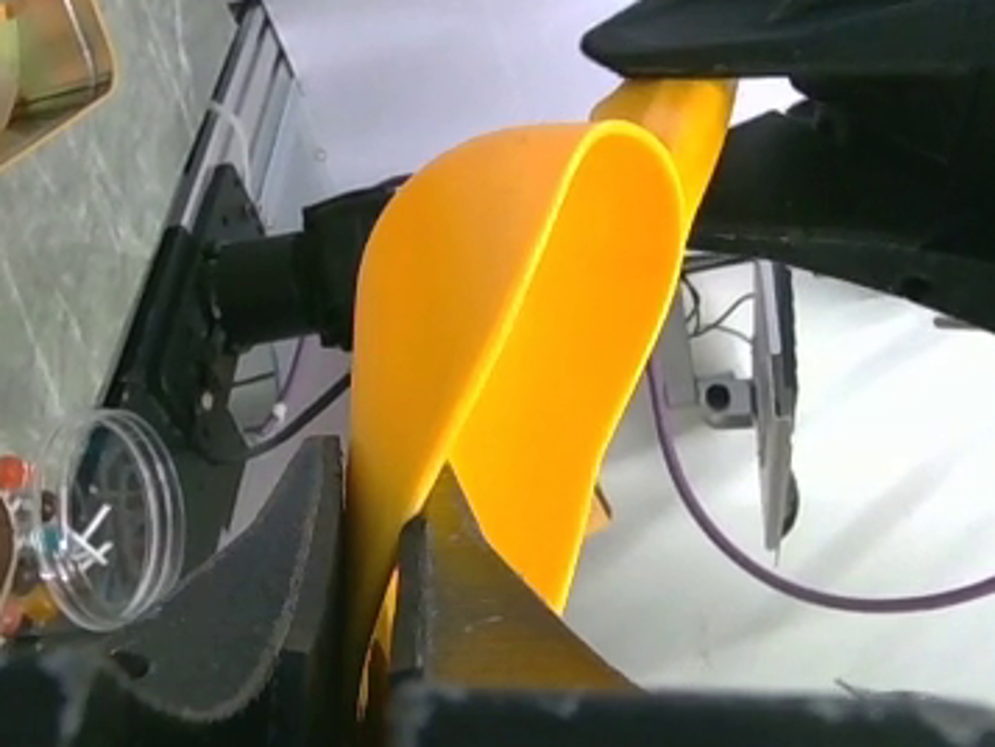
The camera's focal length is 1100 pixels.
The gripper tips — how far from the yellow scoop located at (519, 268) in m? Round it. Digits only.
0.03
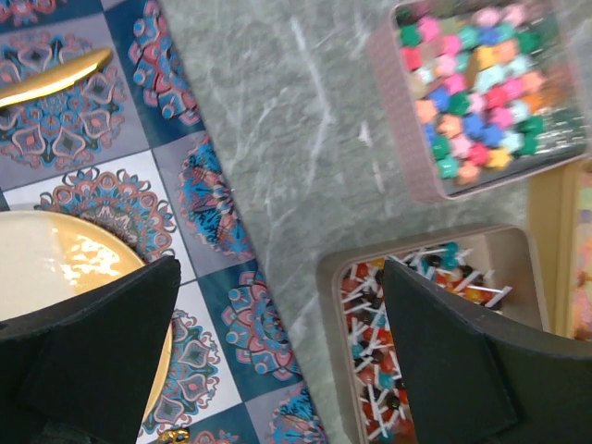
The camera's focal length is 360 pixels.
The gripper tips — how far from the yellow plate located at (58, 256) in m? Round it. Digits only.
0.22
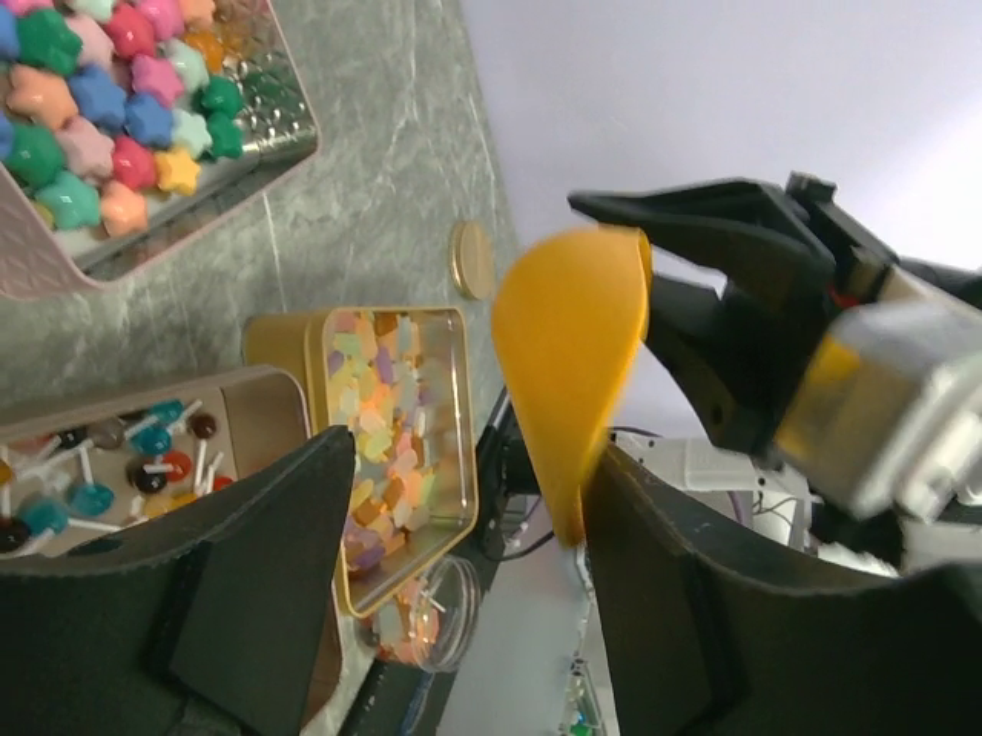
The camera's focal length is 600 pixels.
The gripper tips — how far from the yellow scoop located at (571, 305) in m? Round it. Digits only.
0.04
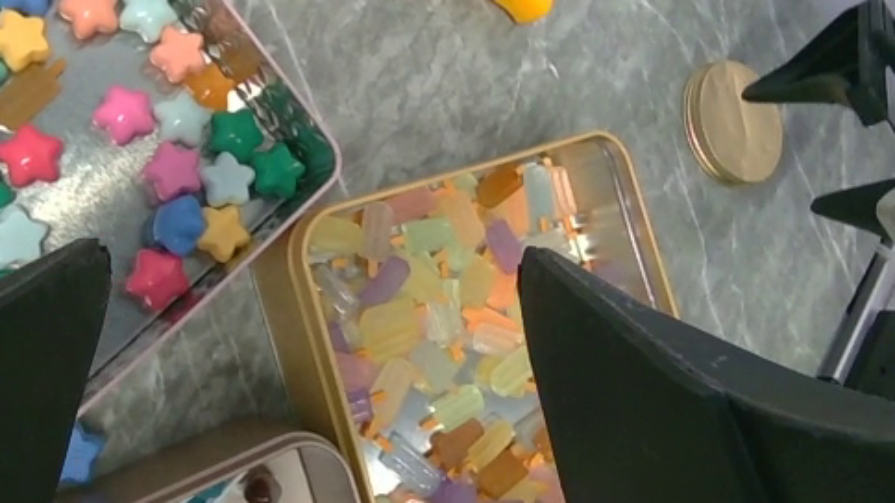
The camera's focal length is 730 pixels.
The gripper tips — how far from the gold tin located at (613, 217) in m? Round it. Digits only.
0.27
